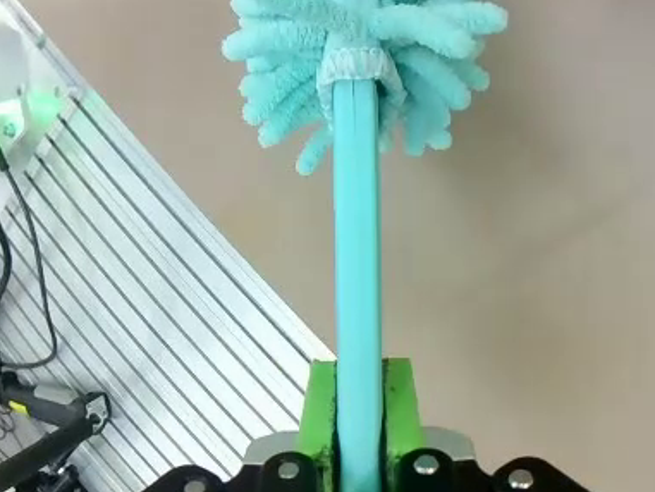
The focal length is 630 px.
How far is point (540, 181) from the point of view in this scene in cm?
34.9

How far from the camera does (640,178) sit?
32.3 centimetres

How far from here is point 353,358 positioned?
0.119 metres

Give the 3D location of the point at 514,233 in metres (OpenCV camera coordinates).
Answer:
(0.111, -0.007, 0.363)

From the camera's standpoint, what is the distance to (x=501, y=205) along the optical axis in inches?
14.28

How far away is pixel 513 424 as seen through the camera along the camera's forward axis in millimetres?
390

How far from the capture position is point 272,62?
13.7 centimetres

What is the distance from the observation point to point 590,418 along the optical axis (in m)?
0.366

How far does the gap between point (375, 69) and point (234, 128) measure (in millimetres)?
315

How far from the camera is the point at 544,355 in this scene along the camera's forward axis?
37.1 centimetres

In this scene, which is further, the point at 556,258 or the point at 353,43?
the point at 556,258

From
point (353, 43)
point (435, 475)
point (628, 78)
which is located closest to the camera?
point (435, 475)

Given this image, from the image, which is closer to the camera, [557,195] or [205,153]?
[557,195]

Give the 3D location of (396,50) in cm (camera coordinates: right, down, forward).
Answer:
(1.5, -4.2, 13.2)

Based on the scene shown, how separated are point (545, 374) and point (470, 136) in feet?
0.506

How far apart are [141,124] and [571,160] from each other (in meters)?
0.312

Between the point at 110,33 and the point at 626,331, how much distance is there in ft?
1.407

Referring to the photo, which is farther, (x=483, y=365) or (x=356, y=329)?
(x=483, y=365)

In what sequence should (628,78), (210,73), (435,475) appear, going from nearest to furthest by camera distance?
(435,475) < (628,78) < (210,73)

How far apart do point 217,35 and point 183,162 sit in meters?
0.098

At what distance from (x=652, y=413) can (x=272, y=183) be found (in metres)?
0.293

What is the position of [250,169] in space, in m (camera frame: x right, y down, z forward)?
(-0.054, -0.053, 0.431)

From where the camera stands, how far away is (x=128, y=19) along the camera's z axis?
44.9 cm
